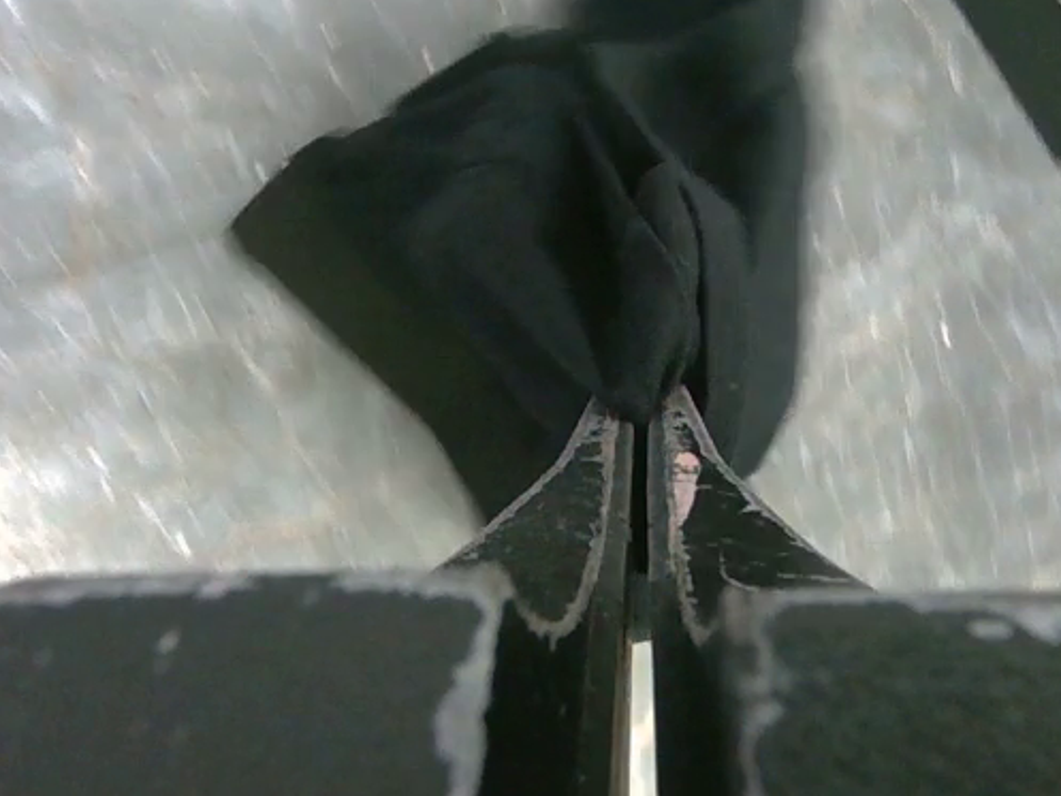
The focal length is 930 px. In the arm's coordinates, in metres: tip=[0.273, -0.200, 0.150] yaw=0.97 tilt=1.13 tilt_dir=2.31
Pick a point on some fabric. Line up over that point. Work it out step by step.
Fabric: pixel (492, 186)
Spot straight below the gripper: (447, 434)
Offset right in the image ≈ -0.002 m
Offset up in the image ≈ 0.061 m
Image right, in the arm's axes = (cos(yaw), sin(yaw)) = (cos(0.97), sin(0.97)) = (0.565, 0.825)
Image up, in the arm's axes = (-sin(yaw), cos(yaw)) = (-0.825, 0.565)
Move = offset right · image right + offset up · image up = -0.002 · (0.565, 0.825) + 0.061 · (-0.825, 0.565) = (-0.051, 0.033) m
New position = tip + move = (0.273, -0.200) + (-0.051, 0.033) = (0.222, -0.167) m
Length of the move = √((-0.051)² + 0.033²) = 0.061 m
Lined up before moving (within 0.02 m)? 0.061 ≥ 0.02, so no
